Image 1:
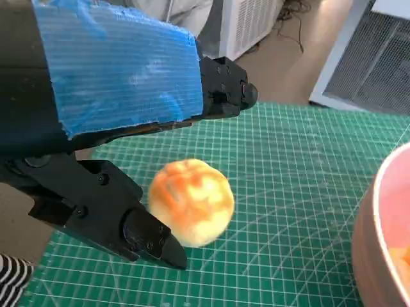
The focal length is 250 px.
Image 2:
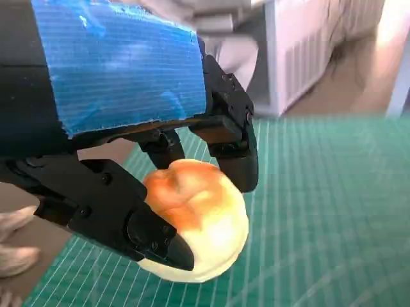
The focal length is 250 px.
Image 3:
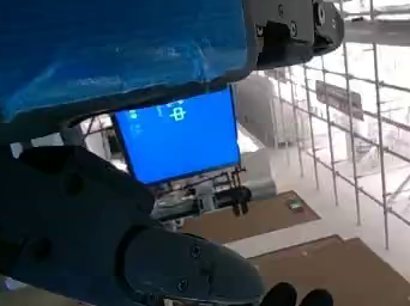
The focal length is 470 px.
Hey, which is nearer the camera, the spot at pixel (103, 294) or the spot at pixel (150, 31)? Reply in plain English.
Of the spot at pixel (150, 31) and the spot at pixel (103, 294), the one nearer the lens is the spot at pixel (150, 31).
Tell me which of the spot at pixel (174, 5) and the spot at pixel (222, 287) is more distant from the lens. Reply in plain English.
Measured from the camera, the farther of the spot at pixel (174, 5) and the spot at pixel (222, 287) is the spot at pixel (222, 287).
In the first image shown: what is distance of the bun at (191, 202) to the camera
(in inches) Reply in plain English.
The z-distance from the camera to the bun at (191, 202) is 8 in.
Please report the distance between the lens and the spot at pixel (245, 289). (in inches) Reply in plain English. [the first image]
The distance between the lens and the spot at pixel (245, 289) is 8 in.
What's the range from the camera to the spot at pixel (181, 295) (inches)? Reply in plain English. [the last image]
The distance between the camera and the spot at pixel (181, 295) comes out to 4 in.
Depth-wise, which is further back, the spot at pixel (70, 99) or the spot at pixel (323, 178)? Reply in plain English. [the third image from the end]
Seen from the camera, of the spot at pixel (70, 99) and the spot at pixel (323, 178) the further one is the spot at pixel (323, 178).
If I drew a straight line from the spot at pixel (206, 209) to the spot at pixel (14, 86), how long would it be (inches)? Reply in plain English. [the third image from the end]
As the crow flies, the spot at pixel (206, 209) to the spot at pixel (14, 86) is 6 in.
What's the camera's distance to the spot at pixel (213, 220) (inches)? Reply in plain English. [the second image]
Seen from the camera, the spot at pixel (213, 220) lies at a depth of 4 in.
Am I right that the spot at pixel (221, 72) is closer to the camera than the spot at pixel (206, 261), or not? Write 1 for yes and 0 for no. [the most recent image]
1
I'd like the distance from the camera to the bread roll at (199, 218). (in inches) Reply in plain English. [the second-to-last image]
The estimated depth of the bread roll at (199, 218) from the camera is 4 in.
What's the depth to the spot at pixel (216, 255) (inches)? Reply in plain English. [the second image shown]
From where the picture was taken, the spot at pixel (216, 255) is about 4 in away.
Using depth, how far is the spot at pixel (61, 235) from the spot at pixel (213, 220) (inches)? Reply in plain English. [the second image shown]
The estimated distance from the spot at pixel (213, 220) to the spot at pixel (61, 235) is 36 in.
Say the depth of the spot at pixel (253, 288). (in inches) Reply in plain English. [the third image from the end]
The spot at pixel (253, 288) has a depth from the camera of 8 in.
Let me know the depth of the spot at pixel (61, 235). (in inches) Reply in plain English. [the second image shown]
The camera depth at the spot at pixel (61, 235) is 33 in.
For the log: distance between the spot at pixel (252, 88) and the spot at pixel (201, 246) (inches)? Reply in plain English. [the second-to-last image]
The spot at pixel (252, 88) and the spot at pixel (201, 246) sit about 38 in from each other.
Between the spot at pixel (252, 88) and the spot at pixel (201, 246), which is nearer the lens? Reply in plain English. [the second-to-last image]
Of the spot at pixel (201, 246) and the spot at pixel (252, 88), the camera is closer to the spot at pixel (201, 246).
